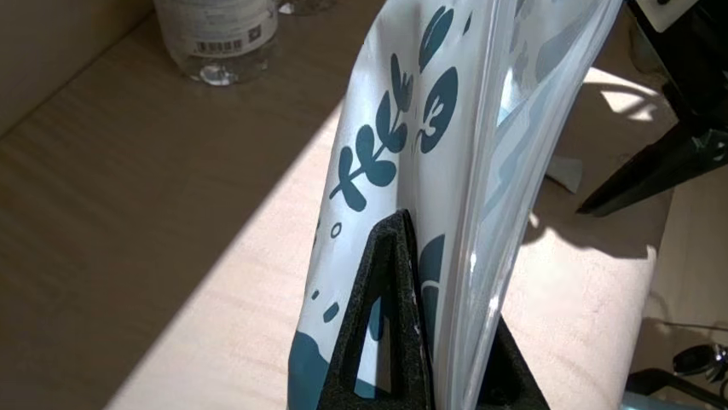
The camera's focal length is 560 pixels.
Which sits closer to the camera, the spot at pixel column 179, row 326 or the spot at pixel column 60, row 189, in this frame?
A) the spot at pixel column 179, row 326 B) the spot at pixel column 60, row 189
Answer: A
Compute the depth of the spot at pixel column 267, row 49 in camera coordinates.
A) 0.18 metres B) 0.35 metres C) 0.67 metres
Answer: B
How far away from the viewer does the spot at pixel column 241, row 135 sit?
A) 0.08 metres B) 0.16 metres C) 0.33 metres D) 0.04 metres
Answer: C
